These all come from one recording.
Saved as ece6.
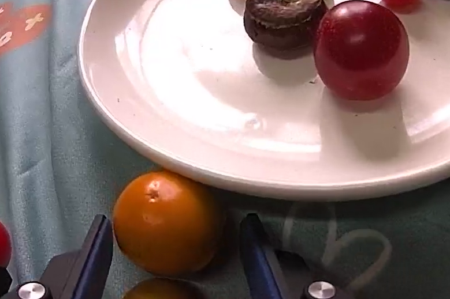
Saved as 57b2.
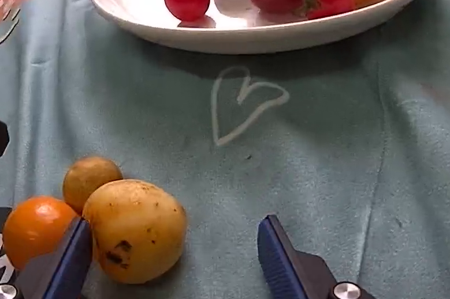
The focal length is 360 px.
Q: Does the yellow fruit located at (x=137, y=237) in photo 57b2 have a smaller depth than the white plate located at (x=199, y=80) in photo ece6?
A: yes
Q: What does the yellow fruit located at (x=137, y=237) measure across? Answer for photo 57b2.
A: 0.033 m
